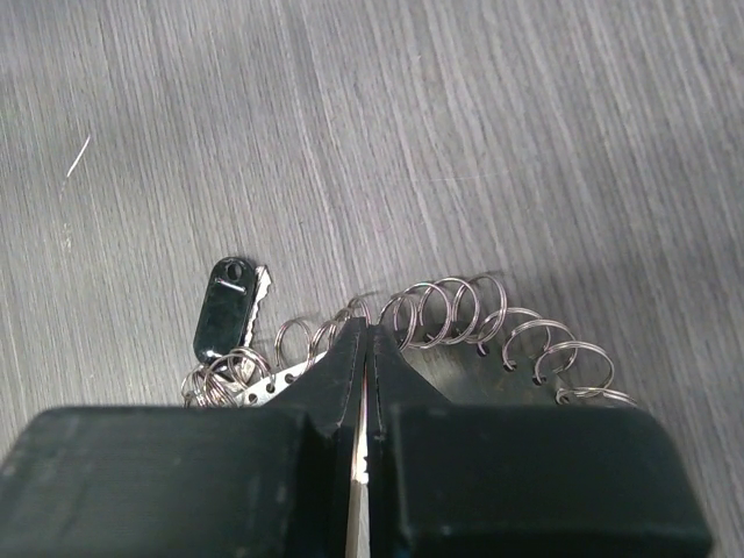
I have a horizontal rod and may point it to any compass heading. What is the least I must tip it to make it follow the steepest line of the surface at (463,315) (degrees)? 0
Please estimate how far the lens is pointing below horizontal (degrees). 69
